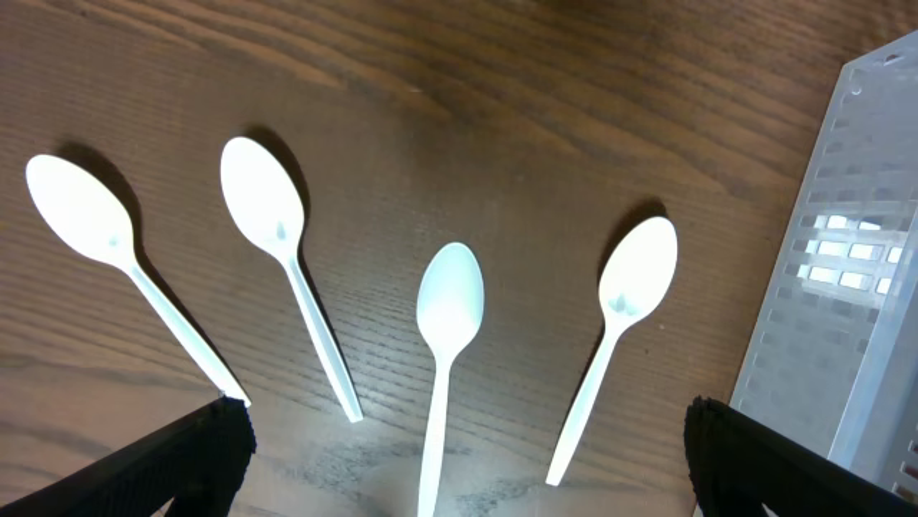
how far till the fingertips are even with the white plastic spoon near x=451, y=293
1) 0.345 metres
2) 0.231 metres
3) 0.155 metres
3
What lateral offset do the fingertips have to make up to be aligned with the white plastic spoon near x=451, y=293?
0.006 metres to the left
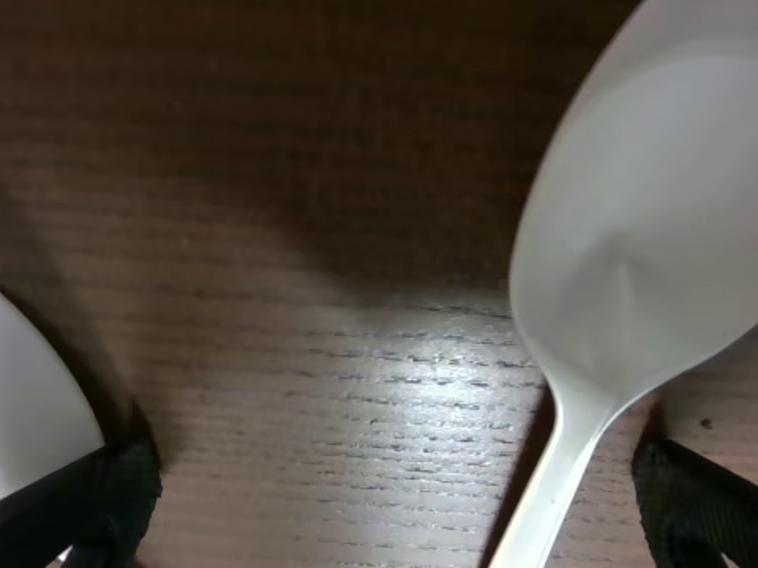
What lateral offset do the fingertips have to make up to be aligned with the white spoon near x=712, y=163?
1) 0.038 metres to the left
2) 0.038 metres to the right
2
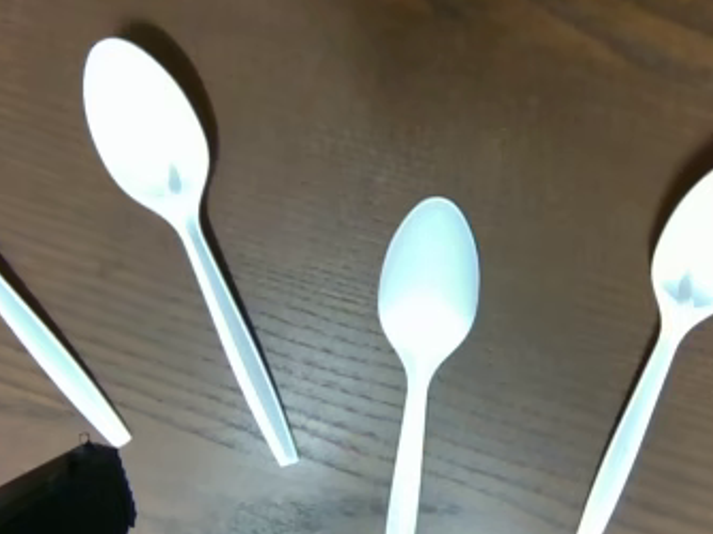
What lateral offset do the fingertips have to make up to be aligned with the white plastic spoon near x=430, y=272?
0.004 metres to the left
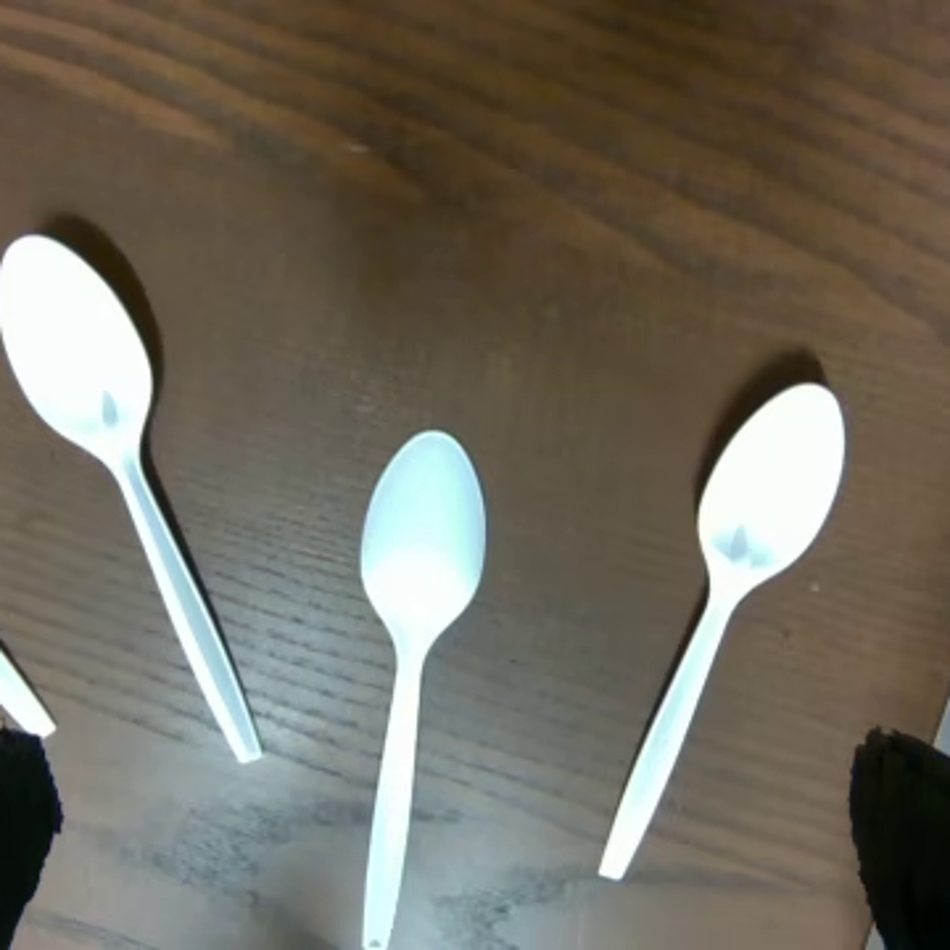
What lateral offset do the fingertips have to make up to be aligned with the white plastic spoon near x=426, y=523?
0.004 metres to the left
